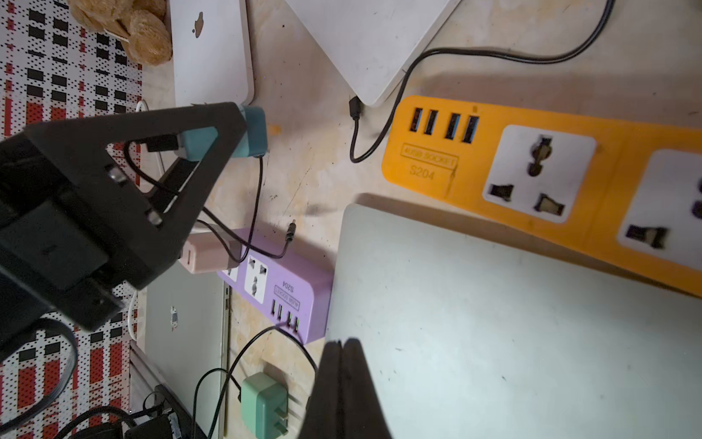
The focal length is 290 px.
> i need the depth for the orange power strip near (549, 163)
I'd say 126 mm.
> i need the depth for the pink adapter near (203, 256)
I'd say 254 mm.
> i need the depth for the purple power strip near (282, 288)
I'd say 243 mm.
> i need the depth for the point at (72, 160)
I'd say 94 mm.
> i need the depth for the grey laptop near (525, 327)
I'd say 148 mm.
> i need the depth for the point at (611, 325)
I'd say 128 mm.
